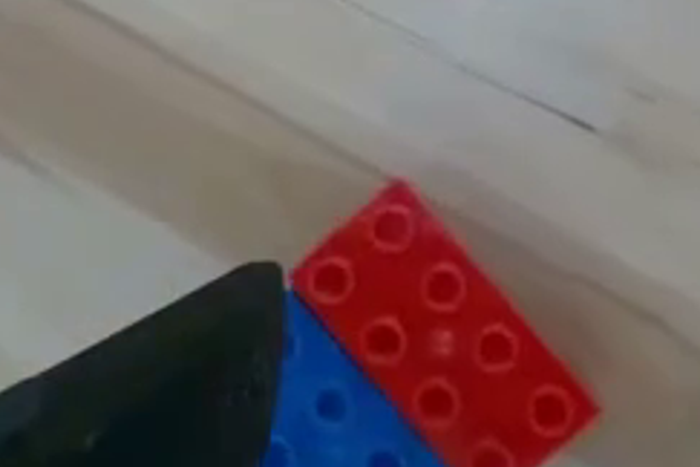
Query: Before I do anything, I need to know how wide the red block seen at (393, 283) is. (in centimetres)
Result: 3.0 cm.
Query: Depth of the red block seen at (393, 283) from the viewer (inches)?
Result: 7.5 in.
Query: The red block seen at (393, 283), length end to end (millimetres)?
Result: 62 mm.
